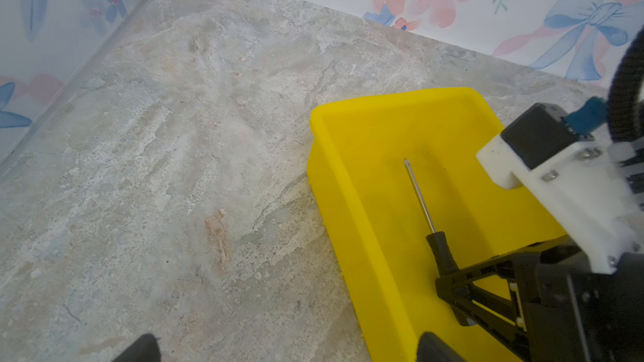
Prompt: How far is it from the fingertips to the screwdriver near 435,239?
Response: 20.6 centimeters

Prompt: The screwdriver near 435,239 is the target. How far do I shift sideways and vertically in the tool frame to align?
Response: right by 13.9 centimeters / down by 5.8 centimeters

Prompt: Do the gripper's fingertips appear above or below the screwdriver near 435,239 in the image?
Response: below

